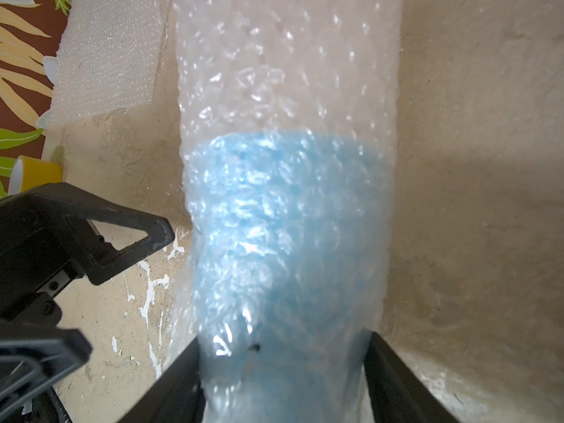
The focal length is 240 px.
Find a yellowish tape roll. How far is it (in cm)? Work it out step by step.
Location: (35, 172)
Endpoints: (10, 176), (57, 163)
Apparent span = sqrt((57 - 10)**2 + (176 - 163)**2) = 49 px
Real span ~ 8.8 cm
Depth = focal length * real span / apparent span = 240 * 8.8 / 49 = 43.1 cm
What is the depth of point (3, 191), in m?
0.52
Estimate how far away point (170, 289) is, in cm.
23.6
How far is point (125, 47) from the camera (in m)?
0.35
